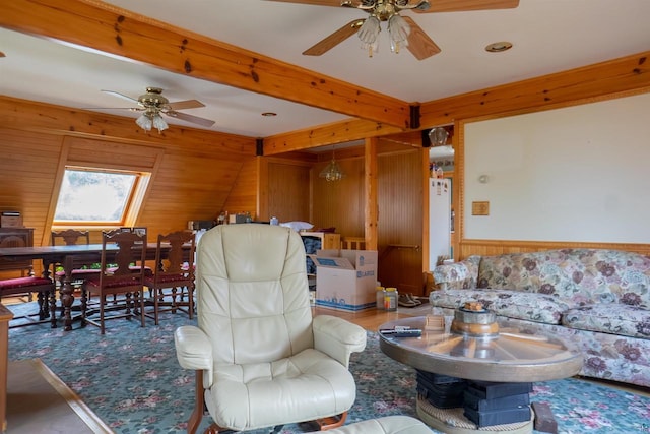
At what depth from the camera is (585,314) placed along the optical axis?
293 cm

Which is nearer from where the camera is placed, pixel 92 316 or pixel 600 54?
pixel 600 54

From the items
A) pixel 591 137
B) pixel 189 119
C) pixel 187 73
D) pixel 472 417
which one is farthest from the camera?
pixel 189 119

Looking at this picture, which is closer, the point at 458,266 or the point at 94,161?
the point at 458,266

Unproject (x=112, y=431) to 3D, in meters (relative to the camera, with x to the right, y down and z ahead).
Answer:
(-1.09, 1.10, 2.15)

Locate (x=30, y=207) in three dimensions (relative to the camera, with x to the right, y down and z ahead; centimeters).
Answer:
(-418, -13, 597)

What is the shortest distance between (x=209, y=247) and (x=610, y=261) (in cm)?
318

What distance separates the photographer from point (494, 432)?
80.2 inches

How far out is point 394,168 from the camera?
6688 millimetres

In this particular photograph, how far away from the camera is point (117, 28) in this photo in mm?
2781

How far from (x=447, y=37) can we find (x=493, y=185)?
1849 mm

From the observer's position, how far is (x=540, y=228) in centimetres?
409

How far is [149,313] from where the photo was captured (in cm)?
496

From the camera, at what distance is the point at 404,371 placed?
3.03 metres

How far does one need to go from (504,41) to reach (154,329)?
4.08 m

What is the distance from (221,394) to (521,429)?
1.48m

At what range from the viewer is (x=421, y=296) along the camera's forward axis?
614cm

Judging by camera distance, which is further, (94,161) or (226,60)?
(94,161)

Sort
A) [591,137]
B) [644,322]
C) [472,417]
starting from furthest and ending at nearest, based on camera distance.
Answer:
[591,137] > [644,322] > [472,417]

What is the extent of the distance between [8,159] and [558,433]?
21.3 feet

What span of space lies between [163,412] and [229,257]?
3.16 ft

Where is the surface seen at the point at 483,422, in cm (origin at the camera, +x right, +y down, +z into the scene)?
(78, 101, 206)

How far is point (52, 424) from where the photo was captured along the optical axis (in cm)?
222
